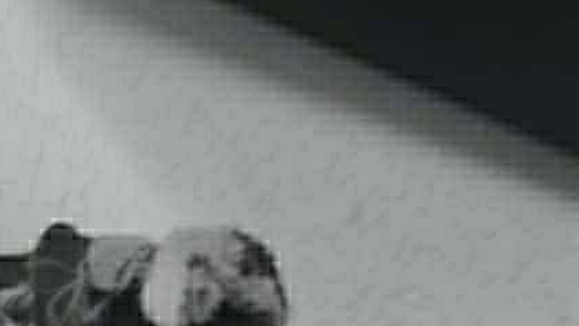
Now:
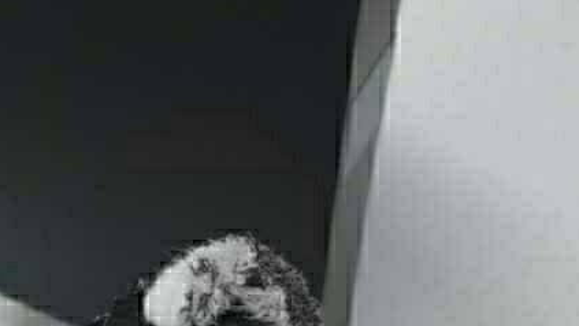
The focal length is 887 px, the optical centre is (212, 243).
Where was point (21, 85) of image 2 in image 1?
out of view
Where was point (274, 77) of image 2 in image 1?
out of view
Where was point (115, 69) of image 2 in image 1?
out of view
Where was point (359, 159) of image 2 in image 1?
out of view
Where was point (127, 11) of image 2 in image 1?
out of view
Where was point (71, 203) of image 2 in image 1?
out of view
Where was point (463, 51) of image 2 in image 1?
out of view
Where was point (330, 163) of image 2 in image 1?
out of view
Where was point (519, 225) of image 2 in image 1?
out of view
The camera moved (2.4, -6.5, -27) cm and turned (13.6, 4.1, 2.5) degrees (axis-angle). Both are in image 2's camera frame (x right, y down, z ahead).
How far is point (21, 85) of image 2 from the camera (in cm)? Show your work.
Match in image 1: out of view, so can't triangulate
Depth ≈ 47.0 cm
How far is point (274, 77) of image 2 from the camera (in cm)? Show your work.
Match in image 1: out of view, so can't triangulate
Depth ≈ 38.1 cm
